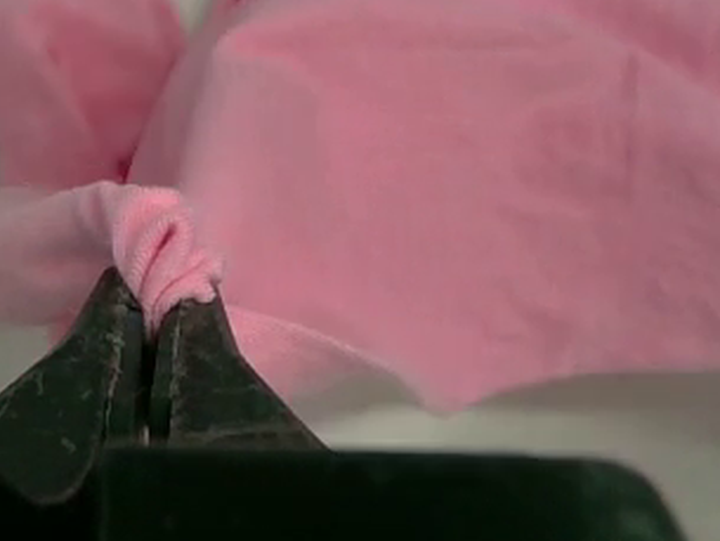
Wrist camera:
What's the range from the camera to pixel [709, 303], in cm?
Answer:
34.3cm.
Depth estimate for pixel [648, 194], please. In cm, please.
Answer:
34.1cm.
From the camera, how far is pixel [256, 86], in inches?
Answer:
12.1in.
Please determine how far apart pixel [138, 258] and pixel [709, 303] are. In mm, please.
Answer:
259mm.
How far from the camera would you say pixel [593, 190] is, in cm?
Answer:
34.5cm.
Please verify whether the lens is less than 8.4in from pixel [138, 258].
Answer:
Yes.
